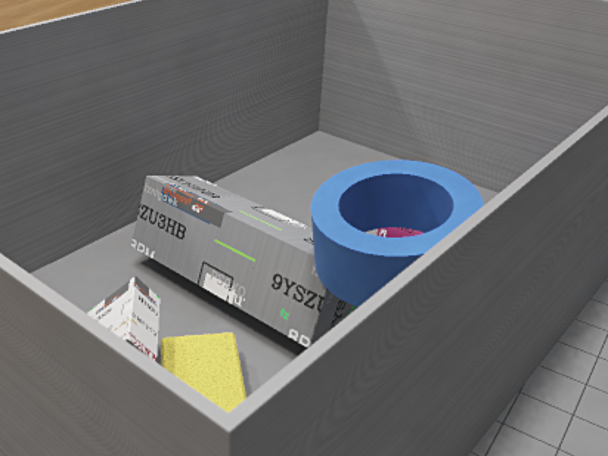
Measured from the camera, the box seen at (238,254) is 545 mm away.
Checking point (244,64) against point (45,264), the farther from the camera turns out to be point (244,64).
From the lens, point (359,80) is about 844 mm away.
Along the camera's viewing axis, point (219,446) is 199 mm out.
